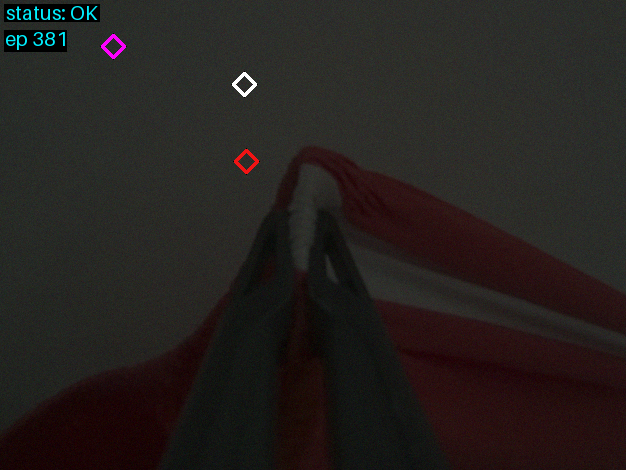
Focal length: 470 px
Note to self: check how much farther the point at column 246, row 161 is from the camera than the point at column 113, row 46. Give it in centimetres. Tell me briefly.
7.3cm, approximately.
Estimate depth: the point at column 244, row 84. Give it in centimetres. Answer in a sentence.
It's roughly 25.3cm from the lens.
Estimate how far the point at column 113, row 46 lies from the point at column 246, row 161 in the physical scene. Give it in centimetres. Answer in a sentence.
The distance is about 10.5cm.
